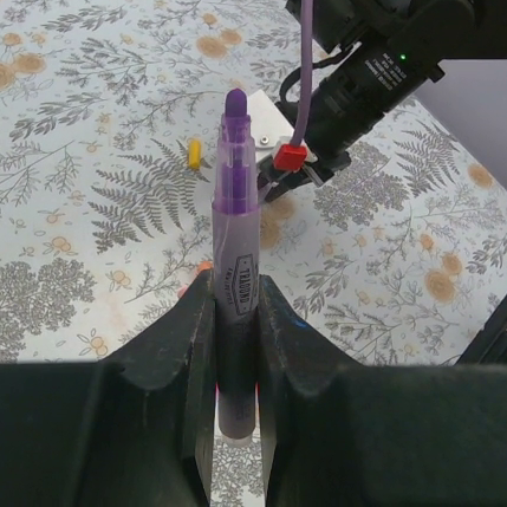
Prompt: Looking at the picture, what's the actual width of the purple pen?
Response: roughly 0.010 m

